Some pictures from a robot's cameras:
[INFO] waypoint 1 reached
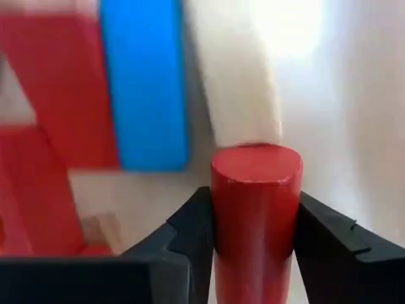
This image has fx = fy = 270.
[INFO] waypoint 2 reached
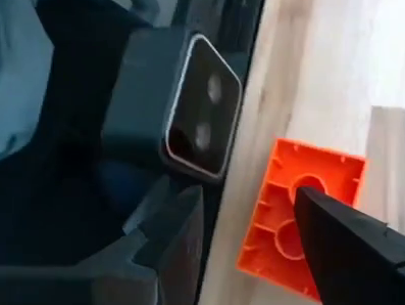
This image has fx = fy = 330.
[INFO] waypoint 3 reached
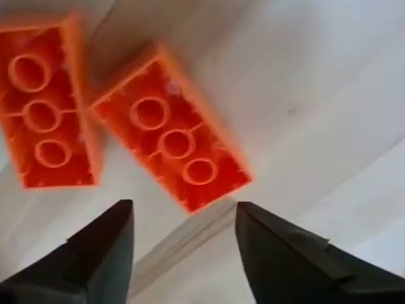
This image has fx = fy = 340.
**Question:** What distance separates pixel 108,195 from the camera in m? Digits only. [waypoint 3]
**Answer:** 0.163

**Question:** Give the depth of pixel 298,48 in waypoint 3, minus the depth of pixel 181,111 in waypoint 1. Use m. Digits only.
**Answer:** 0.037

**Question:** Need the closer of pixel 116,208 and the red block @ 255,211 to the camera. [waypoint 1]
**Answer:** red block @ 255,211

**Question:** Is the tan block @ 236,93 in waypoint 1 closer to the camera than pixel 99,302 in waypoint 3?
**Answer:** no

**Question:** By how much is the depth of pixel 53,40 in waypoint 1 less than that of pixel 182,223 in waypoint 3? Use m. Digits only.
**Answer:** 0.089

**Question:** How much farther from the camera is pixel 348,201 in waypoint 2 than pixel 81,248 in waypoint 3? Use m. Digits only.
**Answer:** 0.033

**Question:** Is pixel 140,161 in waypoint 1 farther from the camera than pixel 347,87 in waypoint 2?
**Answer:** no

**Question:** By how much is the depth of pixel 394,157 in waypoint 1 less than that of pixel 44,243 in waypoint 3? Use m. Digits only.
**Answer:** 0.074

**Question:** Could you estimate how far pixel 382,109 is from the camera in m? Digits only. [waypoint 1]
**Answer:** 0.100

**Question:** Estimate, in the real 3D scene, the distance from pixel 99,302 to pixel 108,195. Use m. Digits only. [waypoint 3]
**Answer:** 0.101

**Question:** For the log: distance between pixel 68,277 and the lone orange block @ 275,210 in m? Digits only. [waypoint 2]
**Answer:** 0.084

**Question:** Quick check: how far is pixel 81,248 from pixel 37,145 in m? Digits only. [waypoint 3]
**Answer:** 0.062

